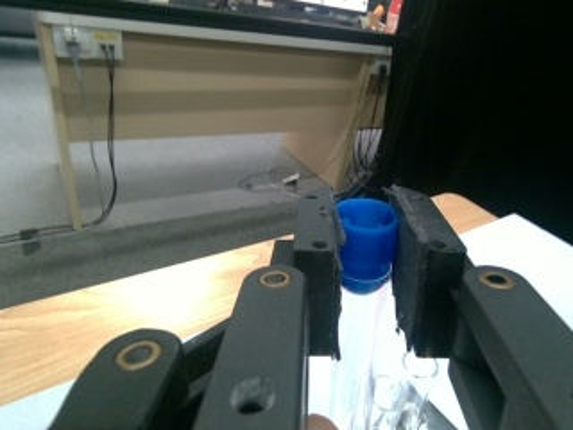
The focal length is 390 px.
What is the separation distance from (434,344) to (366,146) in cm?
183.2

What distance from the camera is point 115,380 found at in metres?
0.055

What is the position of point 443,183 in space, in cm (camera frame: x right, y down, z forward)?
(58.9, -11.8, 141.0)

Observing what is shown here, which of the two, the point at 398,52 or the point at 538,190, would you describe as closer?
the point at 538,190

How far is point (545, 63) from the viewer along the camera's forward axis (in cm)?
102.9

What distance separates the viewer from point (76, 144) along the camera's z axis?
140.8cm

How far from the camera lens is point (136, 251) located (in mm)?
1427

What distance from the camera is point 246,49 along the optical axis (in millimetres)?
1427

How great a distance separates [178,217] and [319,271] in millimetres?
1618

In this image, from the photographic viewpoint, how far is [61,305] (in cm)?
32.9

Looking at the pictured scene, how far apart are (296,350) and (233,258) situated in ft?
1.159

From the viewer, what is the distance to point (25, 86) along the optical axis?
9.010ft

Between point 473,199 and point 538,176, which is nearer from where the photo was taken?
point 538,176

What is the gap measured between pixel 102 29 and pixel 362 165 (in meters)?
1.188

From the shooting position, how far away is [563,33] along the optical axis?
0.977 metres

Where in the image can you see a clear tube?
[366, 235]

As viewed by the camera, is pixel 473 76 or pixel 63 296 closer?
pixel 63 296

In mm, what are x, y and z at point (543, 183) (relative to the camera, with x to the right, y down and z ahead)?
(758, -93, 1076)
